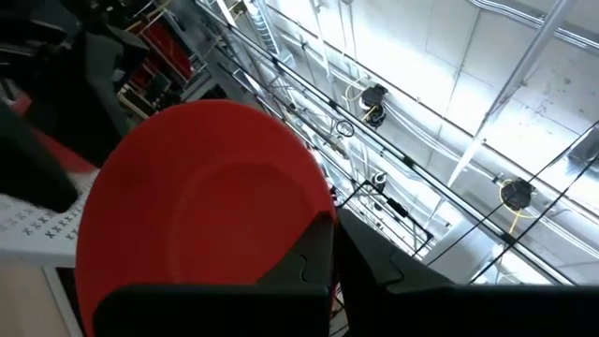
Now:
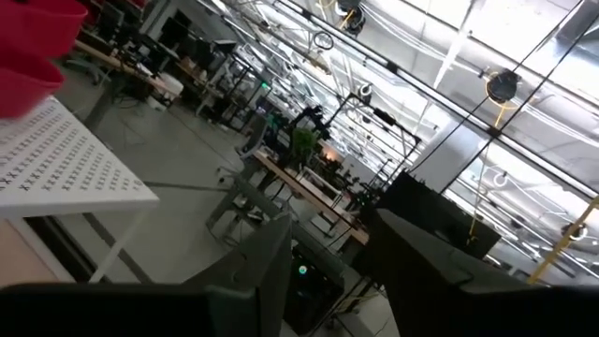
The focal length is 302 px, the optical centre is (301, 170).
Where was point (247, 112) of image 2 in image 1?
hidden
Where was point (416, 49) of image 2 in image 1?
[432, 147]
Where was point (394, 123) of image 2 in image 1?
[406, 215]
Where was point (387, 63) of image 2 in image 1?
[404, 157]
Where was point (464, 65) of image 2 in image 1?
[478, 169]
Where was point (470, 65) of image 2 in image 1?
[484, 169]
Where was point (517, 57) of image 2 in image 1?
[531, 169]
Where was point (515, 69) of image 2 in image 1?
[530, 180]
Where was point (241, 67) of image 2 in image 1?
hidden
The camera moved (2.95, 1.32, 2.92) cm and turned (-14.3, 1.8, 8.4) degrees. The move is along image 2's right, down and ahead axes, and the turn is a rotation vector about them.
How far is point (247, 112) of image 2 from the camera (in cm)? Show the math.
Match in image 1: hidden, so can't triangulate
Depth by eye ≈ 504.8 cm
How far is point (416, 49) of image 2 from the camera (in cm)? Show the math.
Match in image 1: (432, 147)
Lens distortion: small
Corrected for the turn = (432, 147) rotated by (14.3, -1.8, -8.4) degrees = (418, 49)
Parallax in x = 418 − 416 = 2 px, too small to triangulate
Depth by eye ≈ 401.7 cm
